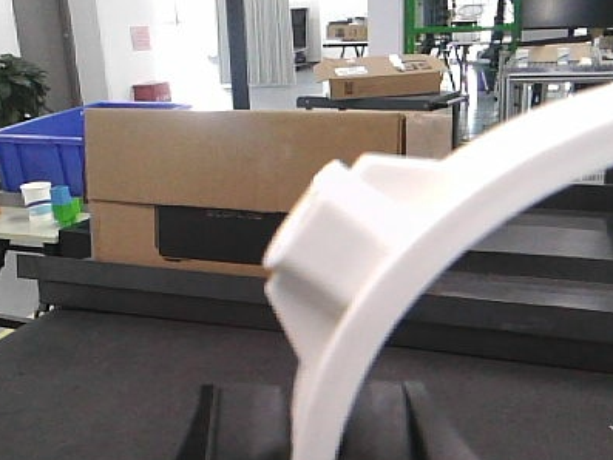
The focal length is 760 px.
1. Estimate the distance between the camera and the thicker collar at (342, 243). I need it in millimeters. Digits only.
90
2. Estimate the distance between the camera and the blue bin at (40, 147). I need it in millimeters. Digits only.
1859
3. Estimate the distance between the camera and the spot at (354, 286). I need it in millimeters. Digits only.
89
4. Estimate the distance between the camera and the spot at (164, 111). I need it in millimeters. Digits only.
1016
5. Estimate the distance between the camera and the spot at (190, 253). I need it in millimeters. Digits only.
1070
